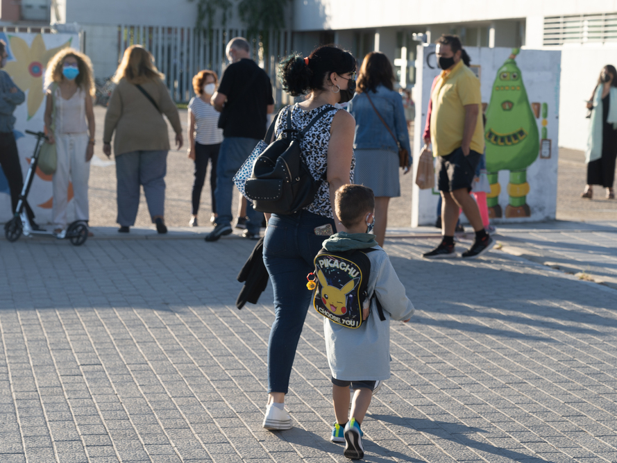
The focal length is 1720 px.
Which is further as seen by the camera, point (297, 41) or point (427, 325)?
point (297, 41)

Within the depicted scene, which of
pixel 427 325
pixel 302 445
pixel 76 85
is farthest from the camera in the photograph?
pixel 76 85

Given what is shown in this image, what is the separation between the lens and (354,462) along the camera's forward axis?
7.43 meters

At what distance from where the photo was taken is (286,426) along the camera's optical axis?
26.4 ft

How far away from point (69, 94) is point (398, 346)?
24.4 ft

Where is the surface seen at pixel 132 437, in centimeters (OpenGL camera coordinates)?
(-80, -93, -779)

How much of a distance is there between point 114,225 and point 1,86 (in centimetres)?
328

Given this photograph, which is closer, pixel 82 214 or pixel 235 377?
pixel 235 377

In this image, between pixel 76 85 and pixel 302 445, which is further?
pixel 76 85

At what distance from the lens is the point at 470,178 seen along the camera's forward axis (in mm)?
15577

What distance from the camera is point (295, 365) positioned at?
10134mm

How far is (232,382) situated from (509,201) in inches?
479

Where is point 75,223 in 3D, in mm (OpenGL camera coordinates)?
(-2303, 83, -17078)

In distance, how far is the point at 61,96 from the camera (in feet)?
57.1

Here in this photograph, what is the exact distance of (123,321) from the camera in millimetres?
11806

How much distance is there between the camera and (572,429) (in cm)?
822

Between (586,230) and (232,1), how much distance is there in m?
58.5

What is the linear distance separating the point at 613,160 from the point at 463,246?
9789 millimetres

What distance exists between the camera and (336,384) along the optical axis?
25.0 feet

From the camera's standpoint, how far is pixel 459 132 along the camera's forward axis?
50.9 ft

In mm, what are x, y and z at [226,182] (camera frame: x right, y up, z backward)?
(-855, 515, -17990)

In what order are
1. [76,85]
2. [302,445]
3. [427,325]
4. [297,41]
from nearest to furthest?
1. [302,445]
2. [427,325]
3. [76,85]
4. [297,41]

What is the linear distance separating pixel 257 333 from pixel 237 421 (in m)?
3.16
